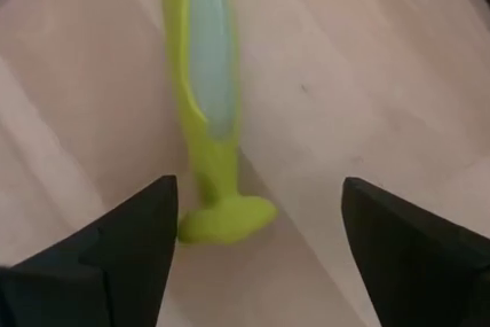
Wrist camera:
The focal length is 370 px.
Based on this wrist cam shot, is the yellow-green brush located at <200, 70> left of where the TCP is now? yes
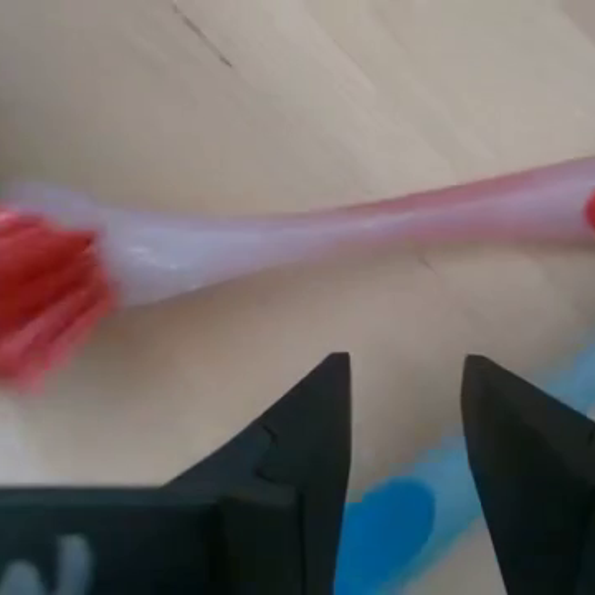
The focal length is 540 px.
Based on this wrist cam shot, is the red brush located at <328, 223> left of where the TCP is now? yes
